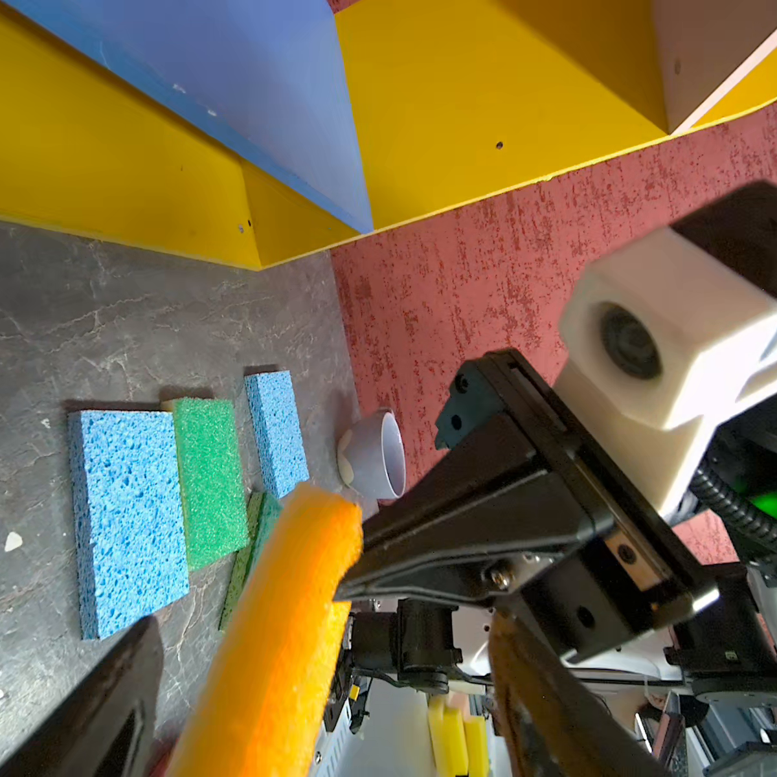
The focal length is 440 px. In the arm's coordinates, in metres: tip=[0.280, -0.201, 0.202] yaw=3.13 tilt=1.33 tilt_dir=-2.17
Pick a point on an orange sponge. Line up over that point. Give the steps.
Orange sponge: pixel (250, 732)
Going straight down, the gripper lands at: (238, 639)
Error right in the image: about -0.002 m
Error up in the image: about -0.016 m
Image right, in the arm's axes = (cos(yaw), sin(yaw)) = (cos(3.13), sin(3.13)) = (-1.000, 0.012)
Image up, in the arm's axes = (-sin(yaw), cos(yaw)) = (-0.012, -1.000)
Move = error right * image right + error up * image up = -0.002 * (-1.000, 0.012) + (-0.016) * (-0.012, -1.000) = (0.002, 0.016) m
Target = tip + move = (0.280, -0.201) + (0.002, 0.016) = (0.282, -0.185) m
Distance to move = sqrt(0.002^2 + 0.016^2) = 0.016 m
Lined up to begin with (within 0.02 m)? 0.016 < 0.02, so yes
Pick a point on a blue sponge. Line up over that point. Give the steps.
Blue sponge: pixel (125, 476)
Going straight down, the gripper lands at: (238, 639)
Error right in the image: about 0.096 m (as if seen from straight overhead; perspective puts the point's pixel left of the landing spot)
Error up in the image: about 0.082 m
Image right, in the arm's axes = (cos(yaw), sin(yaw)) = (cos(3.13), sin(3.13)) = (-1.000, 0.012)
Image up, in the arm's axes = (-sin(yaw), cos(yaw)) = (-0.012, -1.000)
Move = error right * image right + error up * image up = 0.096 * (-1.000, 0.012) + 0.082 * (-0.012, -1.000) = (-0.097, -0.081) m
Target = tip + move = (0.280, -0.201) + (-0.097, -0.081) = (0.183, -0.282) m
Distance to move = sqrt((-0.097)^2 + (-0.081)^2) = 0.126 m
Lined up to begin with (within 0.02 m)? 0.126 >= 0.02, so no
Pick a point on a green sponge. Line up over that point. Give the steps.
Green sponge: pixel (208, 449)
Going straight down, the gripper lands at: (238, 639)
Error right in the image: about 0.163 m (as if seen from straight overhead; perspective puts the point's pixel left of the landing spot)
Error up in the image: about 0.120 m
Image right, in the arm's axes = (cos(yaw), sin(yaw)) = (cos(3.13), sin(3.13)) = (-1.000, 0.012)
Image up, in the arm's axes = (-sin(yaw), cos(yaw)) = (-0.012, -1.000)
Move = error right * image right + error up * image up = 0.163 * (-1.000, 0.012) + 0.120 * (-0.012, -1.000) = (-0.164, -0.118) m
Target = tip + move = (0.280, -0.201) + (-0.164, -0.118) = (0.116, -0.319) m
Distance to move = sqrt((-0.164)^2 + (-0.118)^2) = 0.202 m
Lined up to begin with (within 0.02 m)? 0.202 >= 0.02, so no
